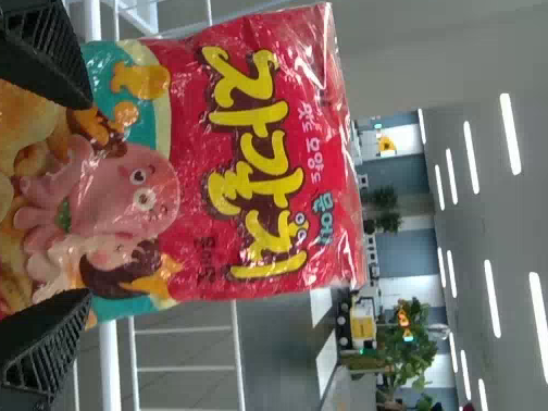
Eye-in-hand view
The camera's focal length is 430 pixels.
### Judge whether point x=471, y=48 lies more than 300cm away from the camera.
no

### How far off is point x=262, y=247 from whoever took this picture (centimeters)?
22.6cm

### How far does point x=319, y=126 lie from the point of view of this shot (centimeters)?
24.0cm

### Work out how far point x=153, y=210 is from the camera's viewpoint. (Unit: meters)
0.201m

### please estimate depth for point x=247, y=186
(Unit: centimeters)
21.8cm

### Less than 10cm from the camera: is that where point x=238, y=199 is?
no

